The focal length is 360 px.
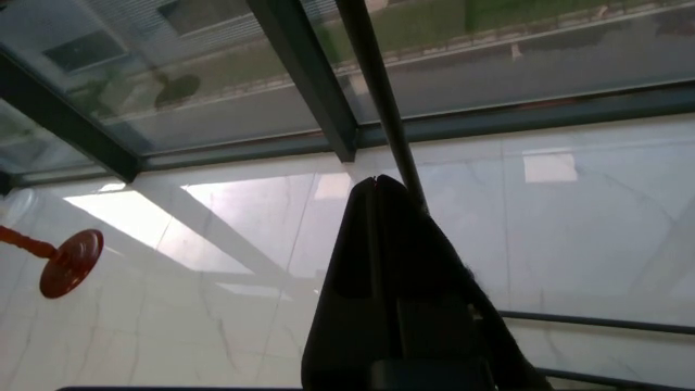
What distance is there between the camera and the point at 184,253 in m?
1.697

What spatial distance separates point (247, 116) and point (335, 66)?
1.795ft

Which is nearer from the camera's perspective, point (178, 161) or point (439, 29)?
point (439, 29)

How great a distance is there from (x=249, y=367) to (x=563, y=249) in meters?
1.139

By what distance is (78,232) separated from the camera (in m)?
2.120

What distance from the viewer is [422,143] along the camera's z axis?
1.499 metres

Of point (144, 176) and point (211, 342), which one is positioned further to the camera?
point (144, 176)

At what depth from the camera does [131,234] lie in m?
1.925

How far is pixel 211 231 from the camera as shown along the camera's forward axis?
1.705 metres

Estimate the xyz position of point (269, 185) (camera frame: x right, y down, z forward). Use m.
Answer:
(-0.356, -0.058, 1.709)

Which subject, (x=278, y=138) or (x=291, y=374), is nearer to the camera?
(x=291, y=374)

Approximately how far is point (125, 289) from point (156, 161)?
779mm

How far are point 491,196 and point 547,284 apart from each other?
1.145 feet

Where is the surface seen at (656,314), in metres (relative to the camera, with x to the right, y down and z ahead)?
(0.828, 0.310, 0.926)

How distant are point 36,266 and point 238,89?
1742 mm

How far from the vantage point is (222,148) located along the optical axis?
1.916 metres

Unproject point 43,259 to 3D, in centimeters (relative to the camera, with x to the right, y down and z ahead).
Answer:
(-180.4, 37.3, 211.4)

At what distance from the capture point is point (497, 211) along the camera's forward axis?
4.041ft

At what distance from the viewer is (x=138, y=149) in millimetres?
2154

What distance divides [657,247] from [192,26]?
65.95 inches

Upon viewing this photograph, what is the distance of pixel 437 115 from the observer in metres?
1.479
